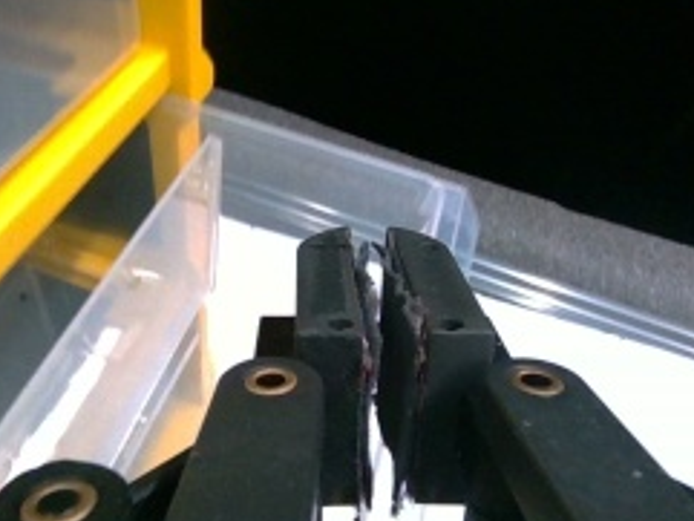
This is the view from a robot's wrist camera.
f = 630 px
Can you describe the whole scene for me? A black two-fingered gripper reaches in from the bottom of the view, its jaws almost closed. Around it are clear plastic walls and a white surface, with a bright yellow frame on the left. Behind them is a grey, fabric-like surface, and the background beyond is black.
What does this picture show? It shows a black gripper close to a clear plastic container-like object beside a yellow frame.
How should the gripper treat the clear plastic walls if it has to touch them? Gently, without squeezing hard.
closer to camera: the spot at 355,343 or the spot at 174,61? The spot at 355,343 is the nearer one.
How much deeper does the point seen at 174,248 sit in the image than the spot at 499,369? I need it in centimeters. 10.0cm farther.
